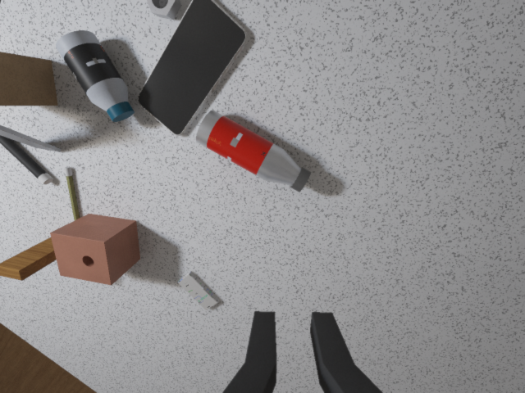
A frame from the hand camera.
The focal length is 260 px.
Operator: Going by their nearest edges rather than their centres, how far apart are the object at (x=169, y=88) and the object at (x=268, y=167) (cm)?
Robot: 2
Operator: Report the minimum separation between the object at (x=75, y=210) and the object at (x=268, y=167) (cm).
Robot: 23
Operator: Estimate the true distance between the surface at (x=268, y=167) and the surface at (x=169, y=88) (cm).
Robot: 17
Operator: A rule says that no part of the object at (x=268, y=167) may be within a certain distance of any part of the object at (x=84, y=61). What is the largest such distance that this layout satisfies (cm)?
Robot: 10
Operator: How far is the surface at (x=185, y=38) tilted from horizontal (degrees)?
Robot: 0
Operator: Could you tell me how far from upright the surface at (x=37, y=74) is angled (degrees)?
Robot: 0
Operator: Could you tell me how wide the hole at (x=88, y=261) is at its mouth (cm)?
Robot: 2
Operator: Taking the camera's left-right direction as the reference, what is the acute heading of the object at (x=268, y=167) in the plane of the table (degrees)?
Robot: 28
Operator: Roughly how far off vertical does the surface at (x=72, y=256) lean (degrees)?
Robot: 90
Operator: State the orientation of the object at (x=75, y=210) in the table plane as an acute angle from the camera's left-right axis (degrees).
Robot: 85
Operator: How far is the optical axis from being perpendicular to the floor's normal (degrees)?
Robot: 68
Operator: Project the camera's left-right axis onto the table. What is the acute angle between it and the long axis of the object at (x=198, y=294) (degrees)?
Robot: 49
